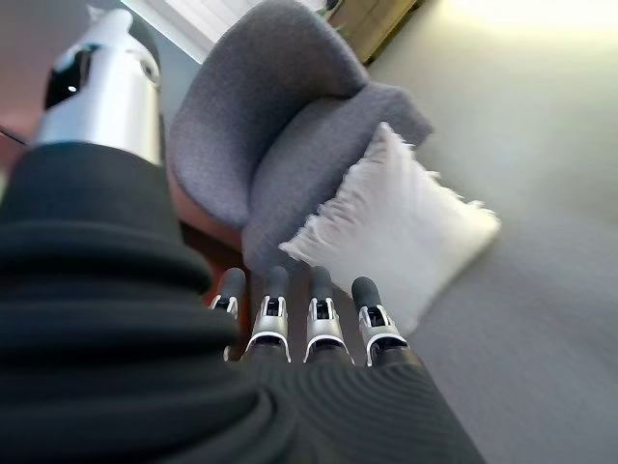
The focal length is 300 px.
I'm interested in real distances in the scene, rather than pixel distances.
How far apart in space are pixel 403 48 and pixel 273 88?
99.4 cm

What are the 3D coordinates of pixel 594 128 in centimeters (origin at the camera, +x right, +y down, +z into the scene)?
(77.9, -21.3, 78.3)

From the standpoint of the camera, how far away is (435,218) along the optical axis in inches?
29.17

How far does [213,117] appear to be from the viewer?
4.122ft

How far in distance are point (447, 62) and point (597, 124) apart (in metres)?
0.754

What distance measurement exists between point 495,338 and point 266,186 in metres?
0.766

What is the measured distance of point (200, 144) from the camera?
47.52 inches

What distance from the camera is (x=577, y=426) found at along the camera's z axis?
54.1 cm

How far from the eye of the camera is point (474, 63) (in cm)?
124.7

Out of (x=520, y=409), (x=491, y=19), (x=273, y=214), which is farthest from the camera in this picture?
(x=491, y=19)

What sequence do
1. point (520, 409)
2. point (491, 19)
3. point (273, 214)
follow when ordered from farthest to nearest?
1. point (491, 19)
2. point (273, 214)
3. point (520, 409)

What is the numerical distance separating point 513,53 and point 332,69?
71.1 cm

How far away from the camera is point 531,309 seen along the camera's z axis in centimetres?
68.7

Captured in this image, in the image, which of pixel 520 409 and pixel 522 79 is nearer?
pixel 520 409

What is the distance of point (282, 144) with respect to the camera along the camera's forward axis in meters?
1.191

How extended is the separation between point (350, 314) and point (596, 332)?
0.597 meters

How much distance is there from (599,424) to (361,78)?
3.025 feet

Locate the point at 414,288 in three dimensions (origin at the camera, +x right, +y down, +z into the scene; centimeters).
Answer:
(32.4, 19.4, 77.6)

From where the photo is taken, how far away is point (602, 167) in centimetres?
72.5

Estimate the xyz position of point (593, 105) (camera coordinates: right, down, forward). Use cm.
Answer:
(80.7, -28.0, 81.3)

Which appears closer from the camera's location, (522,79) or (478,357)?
(478,357)

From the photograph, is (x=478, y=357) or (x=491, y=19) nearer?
(x=478, y=357)

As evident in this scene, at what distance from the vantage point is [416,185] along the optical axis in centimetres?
72.9
